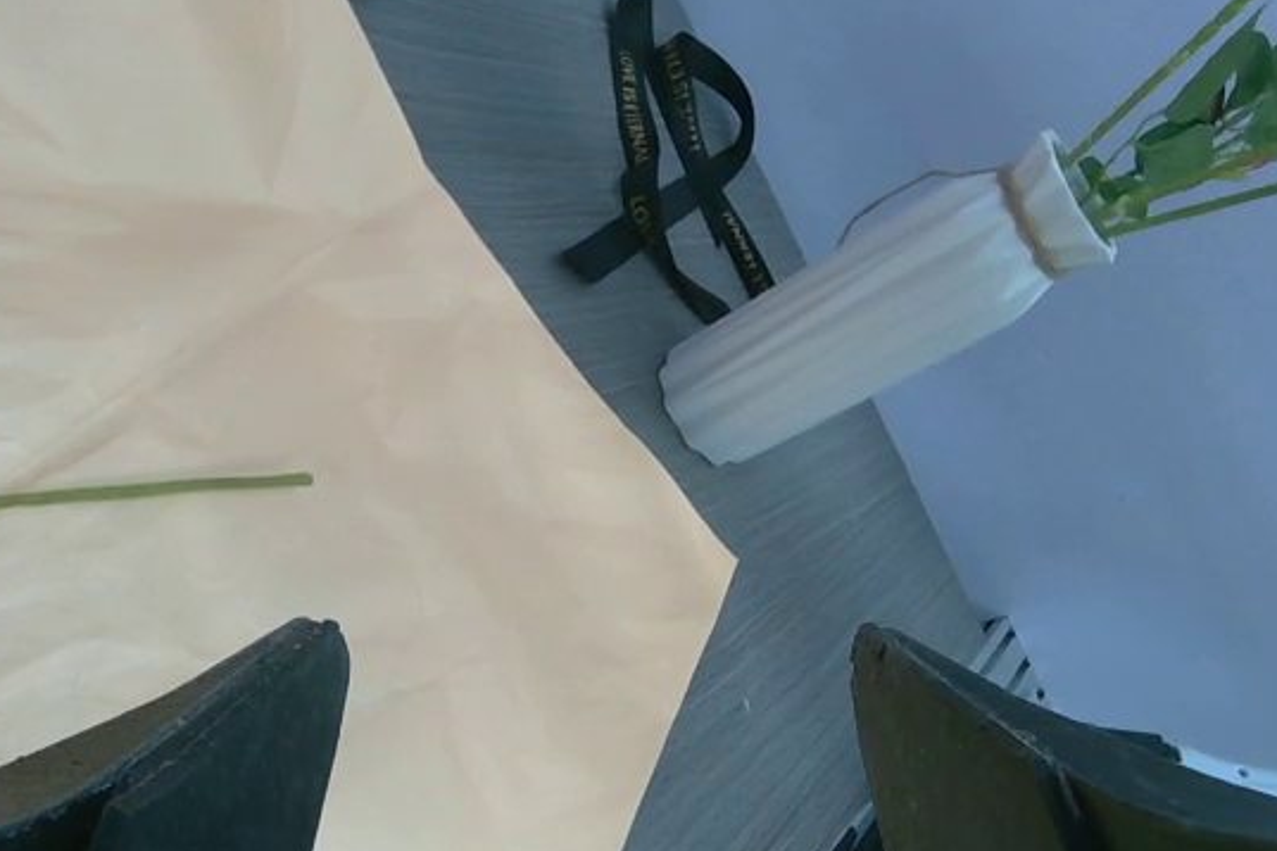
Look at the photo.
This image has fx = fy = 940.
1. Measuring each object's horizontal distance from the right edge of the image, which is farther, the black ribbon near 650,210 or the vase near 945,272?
the black ribbon
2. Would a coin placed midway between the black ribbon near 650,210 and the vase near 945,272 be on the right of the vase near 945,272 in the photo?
no
